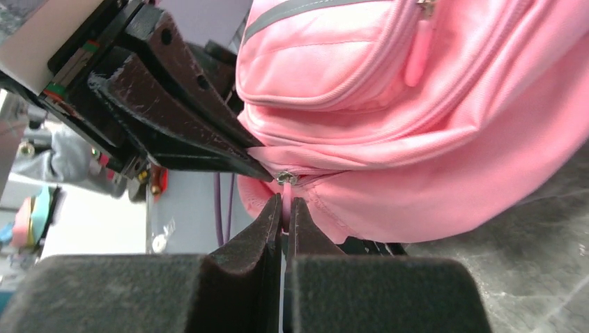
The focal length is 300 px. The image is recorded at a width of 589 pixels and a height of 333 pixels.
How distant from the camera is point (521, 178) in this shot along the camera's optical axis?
0.453ft

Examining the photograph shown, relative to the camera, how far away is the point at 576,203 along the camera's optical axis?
16.8 centimetres

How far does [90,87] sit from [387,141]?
0.446ft

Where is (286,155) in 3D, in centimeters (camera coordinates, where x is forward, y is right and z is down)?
(17.2, -0.4, -0.6)

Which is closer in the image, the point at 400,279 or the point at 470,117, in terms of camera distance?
the point at 400,279

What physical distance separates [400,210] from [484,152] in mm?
49

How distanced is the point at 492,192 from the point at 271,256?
12.2 centimetres

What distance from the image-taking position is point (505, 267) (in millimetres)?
186

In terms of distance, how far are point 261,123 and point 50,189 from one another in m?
2.941

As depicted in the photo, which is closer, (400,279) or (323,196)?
(400,279)

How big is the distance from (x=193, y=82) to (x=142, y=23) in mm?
38

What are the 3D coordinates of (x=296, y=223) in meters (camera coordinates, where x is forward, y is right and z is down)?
(0.105, 0.001, 0.020)

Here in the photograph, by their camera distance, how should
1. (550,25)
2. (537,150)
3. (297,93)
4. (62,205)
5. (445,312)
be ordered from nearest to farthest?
(445,312), (550,25), (537,150), (297,93), (62,205)

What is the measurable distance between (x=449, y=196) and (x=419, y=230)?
1.03 inches

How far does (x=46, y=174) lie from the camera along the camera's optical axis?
1157 mm

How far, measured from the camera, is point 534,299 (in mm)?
172

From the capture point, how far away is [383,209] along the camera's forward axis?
162 mm

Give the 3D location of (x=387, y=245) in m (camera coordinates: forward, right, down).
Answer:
(0.253, 0.078, 0.067)

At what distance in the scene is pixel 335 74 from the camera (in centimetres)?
15.5

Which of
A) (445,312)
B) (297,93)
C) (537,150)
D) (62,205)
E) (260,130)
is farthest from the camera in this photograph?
(62,205)

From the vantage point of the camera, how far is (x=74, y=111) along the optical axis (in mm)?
133

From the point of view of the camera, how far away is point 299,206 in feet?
0.415
